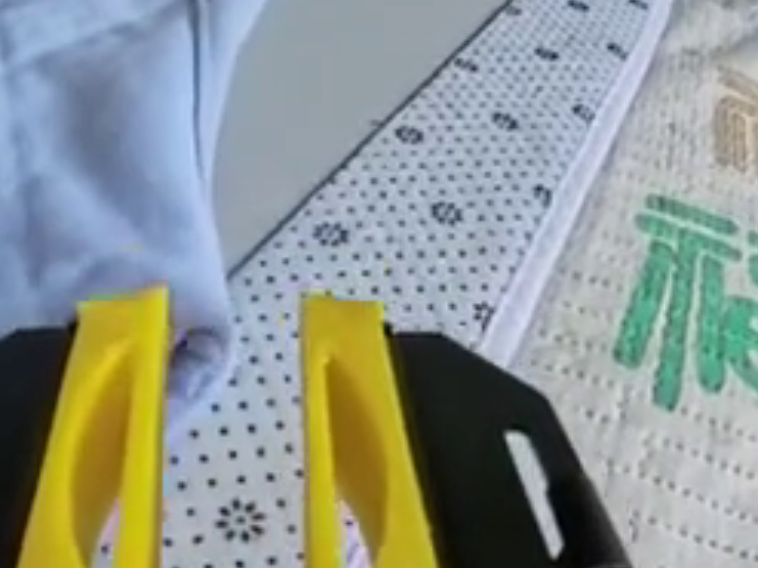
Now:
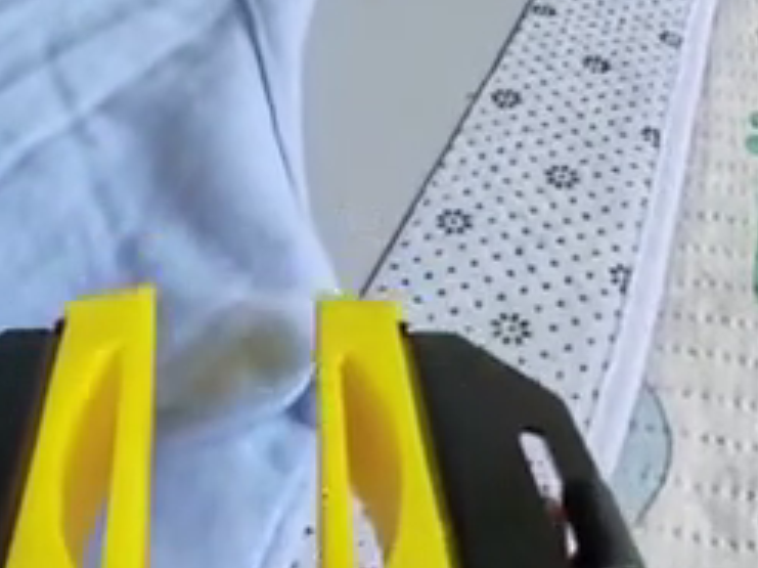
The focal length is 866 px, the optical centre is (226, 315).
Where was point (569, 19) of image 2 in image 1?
[488, 77]
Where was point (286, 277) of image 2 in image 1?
[178, 246]
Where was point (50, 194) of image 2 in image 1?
out of view
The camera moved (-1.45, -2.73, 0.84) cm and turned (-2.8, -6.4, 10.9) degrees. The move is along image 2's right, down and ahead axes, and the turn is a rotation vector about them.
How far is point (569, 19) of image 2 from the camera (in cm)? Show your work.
In image 1: (488, 77)
Lens distortion: too large to triangulate
Depth ≈ 43.9 cm
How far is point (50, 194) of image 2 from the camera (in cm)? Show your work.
In image 1: out of view, so can't triangulate
Depth ≈ 37.9 cm
